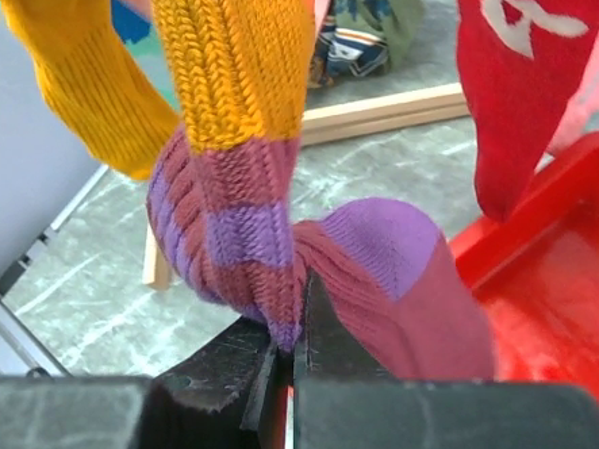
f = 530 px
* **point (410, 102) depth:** 478 mm
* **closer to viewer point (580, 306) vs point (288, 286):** point (288, 286)
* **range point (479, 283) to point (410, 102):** 174 mm
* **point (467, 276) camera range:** 397 mm
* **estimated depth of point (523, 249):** 422 mm
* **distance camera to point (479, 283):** 419 mm
